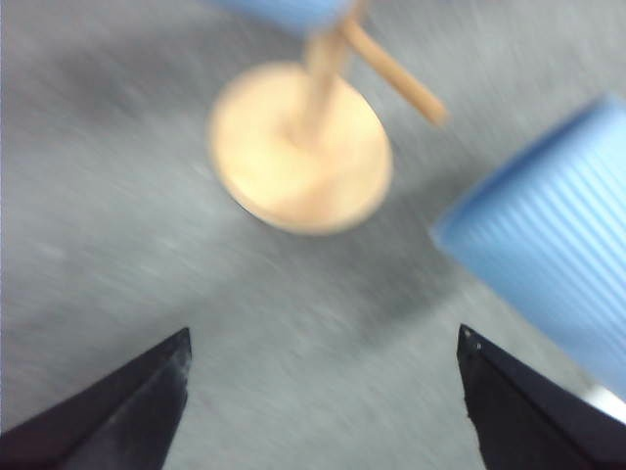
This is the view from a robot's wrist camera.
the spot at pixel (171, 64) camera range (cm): 40.0
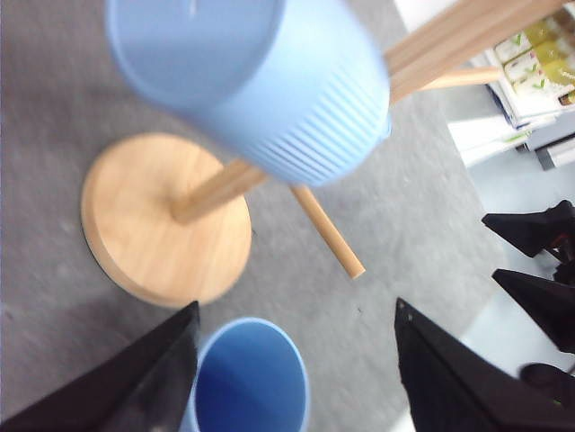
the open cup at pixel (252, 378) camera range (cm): 29.2
